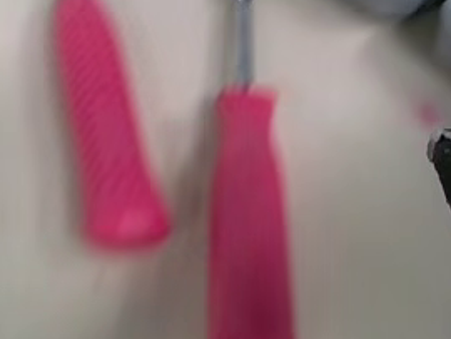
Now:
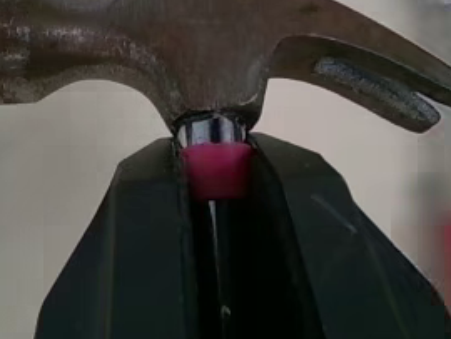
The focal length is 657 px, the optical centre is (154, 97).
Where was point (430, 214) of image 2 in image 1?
[210, 114]
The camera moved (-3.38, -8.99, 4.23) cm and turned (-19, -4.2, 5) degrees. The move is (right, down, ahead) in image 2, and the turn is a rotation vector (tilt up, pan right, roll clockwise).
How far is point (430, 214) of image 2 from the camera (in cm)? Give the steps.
Match in image 1: (210, 114)
Lens distortion: small
Corrected for the turn = (210, 114) rotated by (19, 4.2, -5) degrees = (255, -119)
Disparity in y = -119 - 214 = -333 px
Pixels from centre = -119 - 97 = -216 px
Depth = (focal length × move down - pixels from centre × move ahead) / disparity = (657 × (-8.99) - (-216) × 4.23) / (-333) = (-5906.43 - (-913.68)) / (-333) = -4992.75 / (-333) = 15.0 cm
